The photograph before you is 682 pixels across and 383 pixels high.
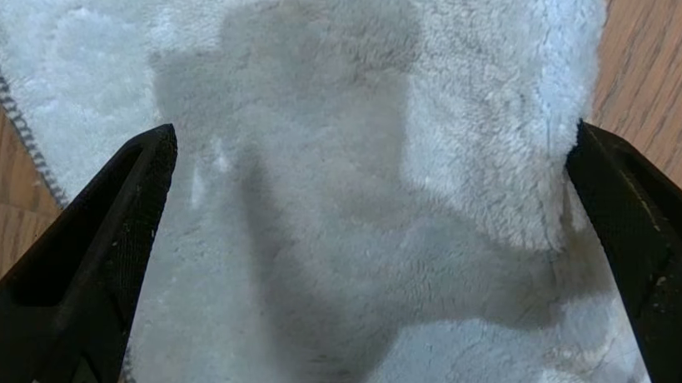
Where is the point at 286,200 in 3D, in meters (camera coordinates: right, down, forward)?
(-0.016, 0.002, 0.154)

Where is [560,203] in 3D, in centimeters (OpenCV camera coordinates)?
(5.5, 0.3, 13.7)

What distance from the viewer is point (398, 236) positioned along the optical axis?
0.150 m

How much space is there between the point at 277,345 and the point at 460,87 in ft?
0.300

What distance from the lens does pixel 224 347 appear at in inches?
6.46

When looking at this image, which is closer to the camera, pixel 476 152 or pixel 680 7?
pixel 476 152

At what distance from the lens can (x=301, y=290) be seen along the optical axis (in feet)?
0.518

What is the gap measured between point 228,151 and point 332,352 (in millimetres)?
66

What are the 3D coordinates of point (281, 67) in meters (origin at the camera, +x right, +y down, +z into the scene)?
(-0.017, -0.035, 0.145)

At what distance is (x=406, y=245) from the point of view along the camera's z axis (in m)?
0.150

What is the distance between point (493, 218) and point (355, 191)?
37mm

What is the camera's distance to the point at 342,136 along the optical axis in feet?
0.481

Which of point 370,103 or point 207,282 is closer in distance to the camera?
point 370,103

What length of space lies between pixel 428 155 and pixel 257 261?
59mm

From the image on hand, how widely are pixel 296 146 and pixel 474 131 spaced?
0.159 ft

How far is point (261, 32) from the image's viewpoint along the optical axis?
0.145 metres

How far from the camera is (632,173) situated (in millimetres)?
115

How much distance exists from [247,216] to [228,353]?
0.043 meters

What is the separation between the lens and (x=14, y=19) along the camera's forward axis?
14.8 centimetres

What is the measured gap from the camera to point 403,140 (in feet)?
0.467

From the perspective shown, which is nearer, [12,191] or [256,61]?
[256,61]
